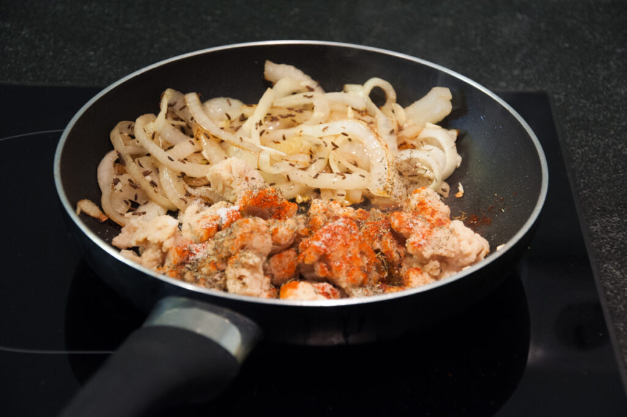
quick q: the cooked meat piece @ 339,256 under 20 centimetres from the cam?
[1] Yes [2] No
[2]
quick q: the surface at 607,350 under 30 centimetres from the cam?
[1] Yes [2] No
[2]
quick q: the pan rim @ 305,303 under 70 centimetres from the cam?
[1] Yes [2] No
[1]
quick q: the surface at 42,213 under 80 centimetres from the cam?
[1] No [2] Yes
[2]
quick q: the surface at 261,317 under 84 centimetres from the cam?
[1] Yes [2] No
[1]
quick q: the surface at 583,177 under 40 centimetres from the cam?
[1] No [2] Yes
[1]
